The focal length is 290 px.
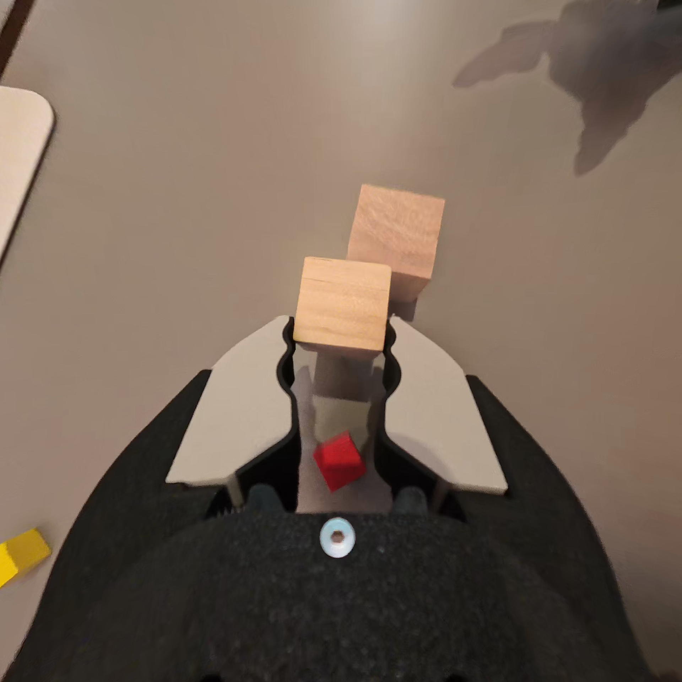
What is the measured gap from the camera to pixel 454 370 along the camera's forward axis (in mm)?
94

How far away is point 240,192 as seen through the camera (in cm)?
22.8

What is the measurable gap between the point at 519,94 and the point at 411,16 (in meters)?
0.119

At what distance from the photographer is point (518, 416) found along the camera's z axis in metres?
0.200

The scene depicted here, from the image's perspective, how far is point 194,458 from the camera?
0.065 m

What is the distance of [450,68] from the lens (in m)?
0.244

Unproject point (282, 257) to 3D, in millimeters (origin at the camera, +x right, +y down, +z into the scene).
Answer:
(-44, -64, 219)

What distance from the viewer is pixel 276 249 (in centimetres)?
22.0

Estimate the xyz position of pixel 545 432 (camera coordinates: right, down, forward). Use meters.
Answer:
(0.141, 0.063, 0.198)

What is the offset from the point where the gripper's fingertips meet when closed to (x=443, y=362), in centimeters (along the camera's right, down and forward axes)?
(3.6, 1.7, -4.6)

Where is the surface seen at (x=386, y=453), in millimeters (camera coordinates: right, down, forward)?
(11, 28, 72)

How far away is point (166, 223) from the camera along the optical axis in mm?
224

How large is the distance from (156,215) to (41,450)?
18.7 cm

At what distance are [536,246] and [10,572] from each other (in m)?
0.404

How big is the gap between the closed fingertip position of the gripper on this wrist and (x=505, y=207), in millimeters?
180

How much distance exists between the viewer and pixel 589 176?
22.8 cm

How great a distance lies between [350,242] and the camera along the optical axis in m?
0.167

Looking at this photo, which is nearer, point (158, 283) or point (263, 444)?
point (263, 444)

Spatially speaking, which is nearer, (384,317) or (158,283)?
(384,317)

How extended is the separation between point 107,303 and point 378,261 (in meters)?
0.204

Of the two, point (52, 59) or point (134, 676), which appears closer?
point (134, 676)

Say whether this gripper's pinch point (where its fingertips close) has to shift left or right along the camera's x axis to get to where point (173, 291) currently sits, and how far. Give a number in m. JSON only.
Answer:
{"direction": "left", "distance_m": 0.125}

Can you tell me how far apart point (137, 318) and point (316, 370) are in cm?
13.9

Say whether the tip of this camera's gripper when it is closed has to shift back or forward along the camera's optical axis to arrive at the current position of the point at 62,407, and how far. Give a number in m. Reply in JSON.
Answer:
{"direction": "forward", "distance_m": 0.059}

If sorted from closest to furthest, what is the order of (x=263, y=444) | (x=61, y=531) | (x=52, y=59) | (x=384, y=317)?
(x=263, y=444) → (x=384, y=317) → (x=61, y=531) → (x=52, y=59)

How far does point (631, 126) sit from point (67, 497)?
509 mm

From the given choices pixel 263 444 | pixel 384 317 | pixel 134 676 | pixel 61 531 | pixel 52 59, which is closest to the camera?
pixel 134 676
